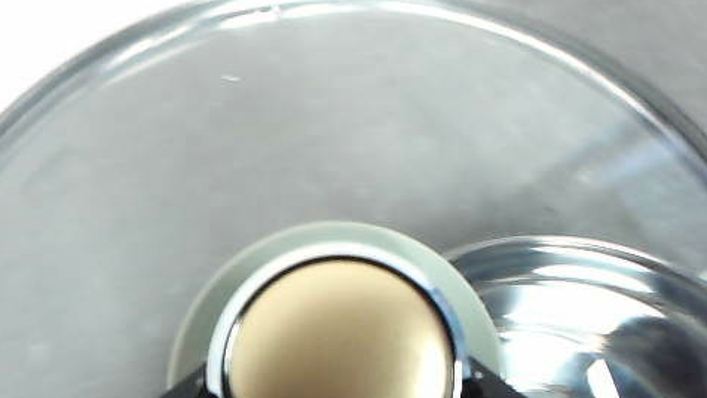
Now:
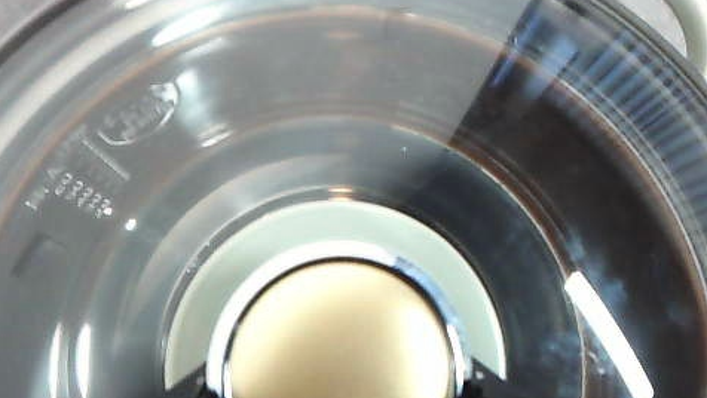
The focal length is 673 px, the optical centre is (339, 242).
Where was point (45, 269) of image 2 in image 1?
hidden
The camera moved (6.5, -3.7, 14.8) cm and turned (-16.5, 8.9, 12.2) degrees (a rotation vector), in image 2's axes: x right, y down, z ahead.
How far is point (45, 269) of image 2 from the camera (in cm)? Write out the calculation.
In image 1: hidden, so can't triangulate
Estimated depth ≈ 15.9 cm
